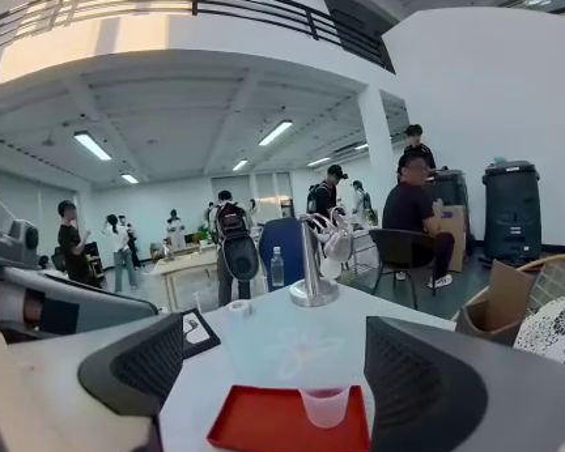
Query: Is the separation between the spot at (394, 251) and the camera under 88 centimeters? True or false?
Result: False.
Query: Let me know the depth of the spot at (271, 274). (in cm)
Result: Around 125.0 centimeters.
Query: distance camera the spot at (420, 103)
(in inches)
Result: Around 87.3 inches.
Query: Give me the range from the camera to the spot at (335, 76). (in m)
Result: Around 1.899 meters.
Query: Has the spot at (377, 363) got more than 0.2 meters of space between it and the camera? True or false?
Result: False.
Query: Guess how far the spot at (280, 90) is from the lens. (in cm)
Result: Around 247.0 centimeters.
